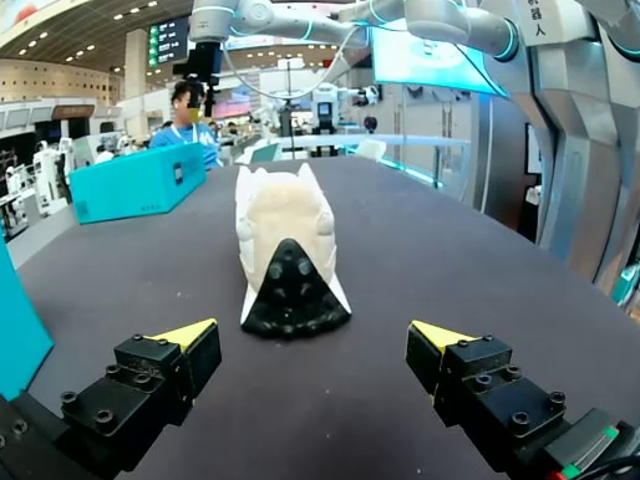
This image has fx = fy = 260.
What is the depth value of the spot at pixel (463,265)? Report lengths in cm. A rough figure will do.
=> 29
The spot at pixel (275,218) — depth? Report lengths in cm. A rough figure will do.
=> 18
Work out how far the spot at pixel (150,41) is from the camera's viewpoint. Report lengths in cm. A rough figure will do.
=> 437
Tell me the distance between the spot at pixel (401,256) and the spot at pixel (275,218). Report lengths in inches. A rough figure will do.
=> 8
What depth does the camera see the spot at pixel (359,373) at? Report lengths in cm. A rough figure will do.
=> 17
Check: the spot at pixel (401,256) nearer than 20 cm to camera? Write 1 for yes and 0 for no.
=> 0
